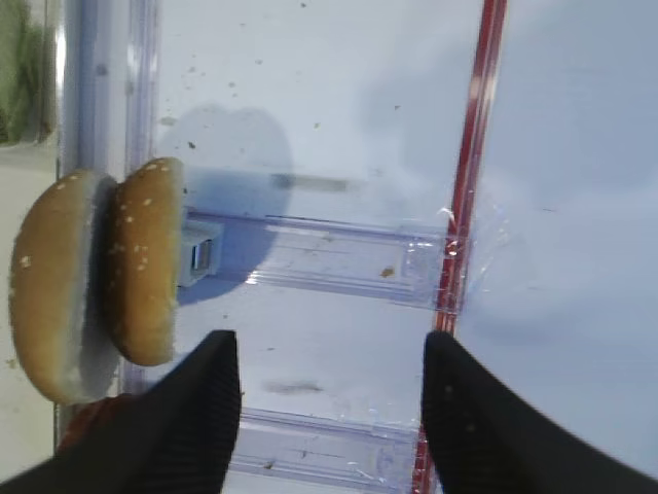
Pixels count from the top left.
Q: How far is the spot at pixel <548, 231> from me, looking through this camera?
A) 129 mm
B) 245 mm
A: B
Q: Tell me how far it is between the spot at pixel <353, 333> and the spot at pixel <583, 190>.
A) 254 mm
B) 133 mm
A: B
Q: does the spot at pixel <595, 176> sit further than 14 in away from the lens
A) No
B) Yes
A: A
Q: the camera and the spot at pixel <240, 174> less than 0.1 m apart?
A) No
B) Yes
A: A
